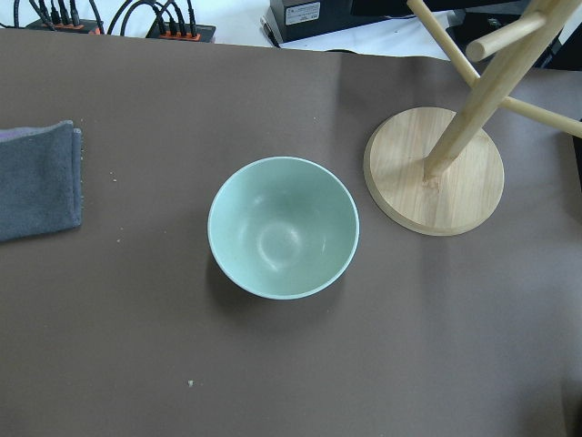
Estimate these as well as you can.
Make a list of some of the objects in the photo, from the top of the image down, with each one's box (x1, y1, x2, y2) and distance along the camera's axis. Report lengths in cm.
wooden mug tree: [364, 0, 582, 236]; 43.0 cm
black power adapter: [266, 0, 386, 42]; 60.2 cm
gray folded cloth: [0, 120, 82, 241]; 43.4 cm
light green bowl: [207, 157, 359, 300]; 41.8 cm

